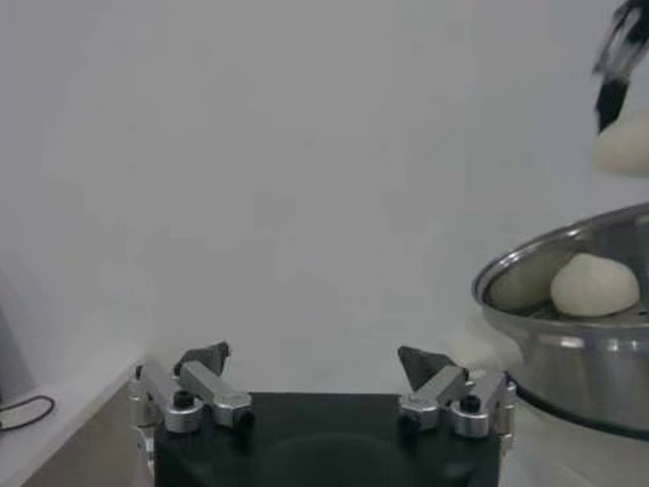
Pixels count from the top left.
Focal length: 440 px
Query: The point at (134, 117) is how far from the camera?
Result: The point at (134, 117) is at a depth of 26.9 inches.
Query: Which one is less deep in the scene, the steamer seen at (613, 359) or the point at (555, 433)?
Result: Between the steamer seen at (613, 359) and the point at (555, 433), the one closer to the camera is the steamer seen at (613, 359).
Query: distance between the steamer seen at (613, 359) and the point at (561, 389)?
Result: The Euclidean distance from the steamer seen at (613, 359) to the point at (561, 389) measures 1.9 inches.
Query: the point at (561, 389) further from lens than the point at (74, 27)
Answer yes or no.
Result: no
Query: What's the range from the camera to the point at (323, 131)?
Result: As far as I can tell, the point at (323, 131) is 26.7 inches from the camera.
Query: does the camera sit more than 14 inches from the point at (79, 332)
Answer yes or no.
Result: yes
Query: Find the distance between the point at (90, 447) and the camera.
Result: Along the camera's viewing axis, the point at (90, 447) is 28.8 inches out.
